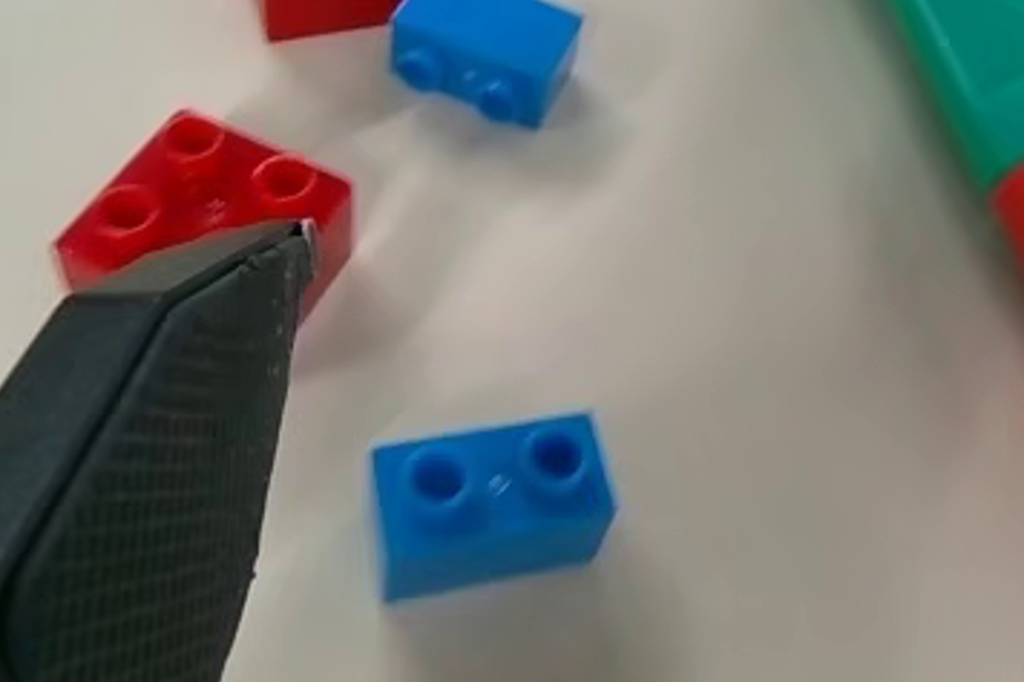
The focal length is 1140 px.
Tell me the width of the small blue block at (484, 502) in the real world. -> about 0.022 m
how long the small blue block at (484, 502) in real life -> about 0.033 m
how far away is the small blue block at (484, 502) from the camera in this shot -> about 0.161 m
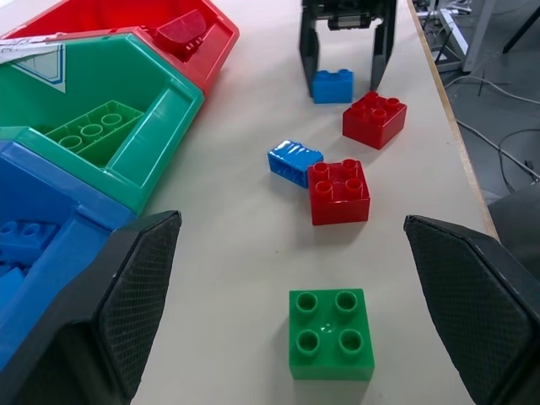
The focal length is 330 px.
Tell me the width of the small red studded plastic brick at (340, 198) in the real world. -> about 0.031 m
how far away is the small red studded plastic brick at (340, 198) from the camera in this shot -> about 0.182 m
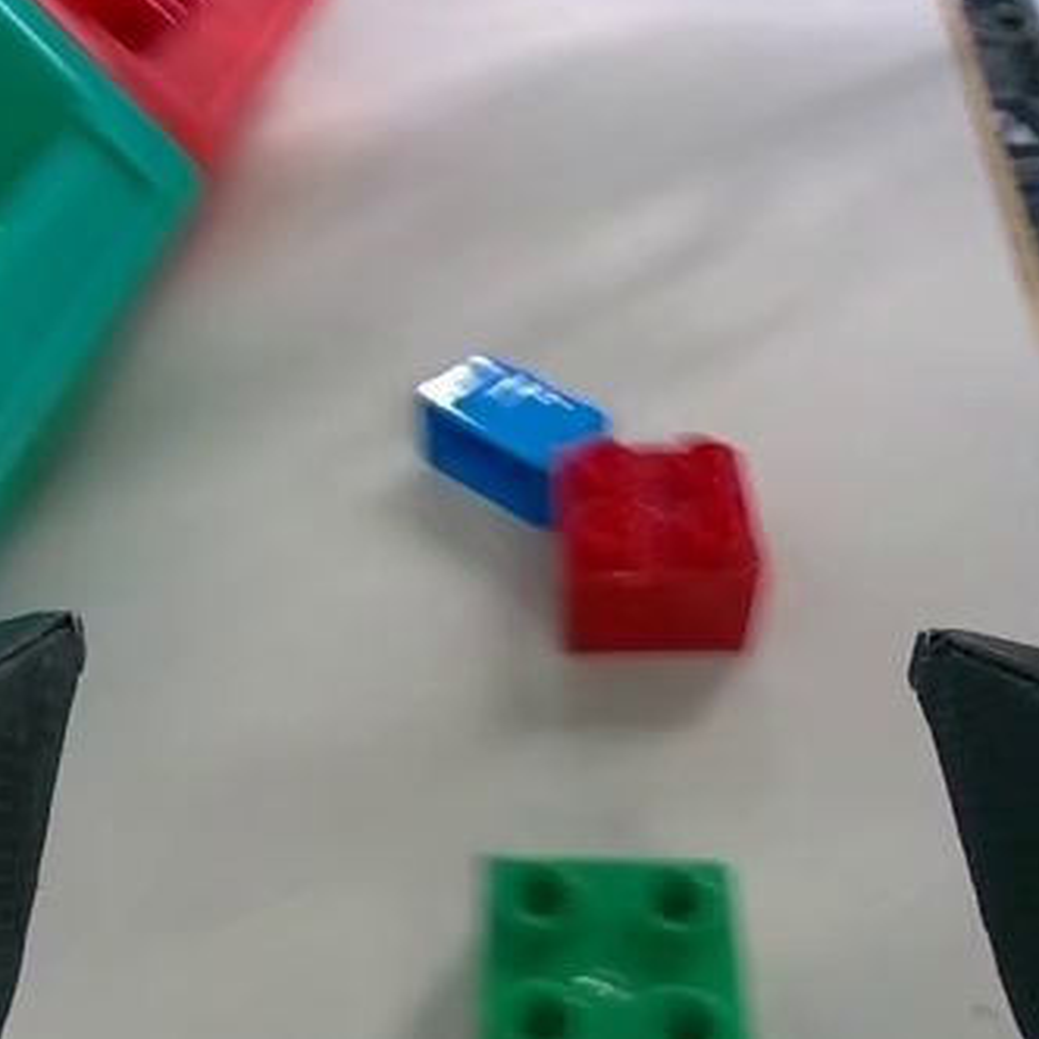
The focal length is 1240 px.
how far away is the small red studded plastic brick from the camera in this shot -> about 0.200 m
